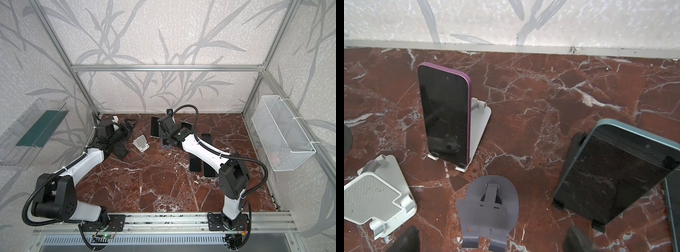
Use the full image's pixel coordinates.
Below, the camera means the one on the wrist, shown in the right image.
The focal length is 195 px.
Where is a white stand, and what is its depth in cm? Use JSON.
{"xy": [478, 126], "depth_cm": 34.4}
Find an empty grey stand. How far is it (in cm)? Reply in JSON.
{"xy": [488, 210], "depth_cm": 21.4}
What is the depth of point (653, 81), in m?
0.355
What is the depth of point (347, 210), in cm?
24.4
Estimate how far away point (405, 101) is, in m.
0.398
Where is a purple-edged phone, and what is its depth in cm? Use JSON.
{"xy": [444, 117], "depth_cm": 26.1}
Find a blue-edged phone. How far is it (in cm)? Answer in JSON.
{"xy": [618, 171], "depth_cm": 19.3}
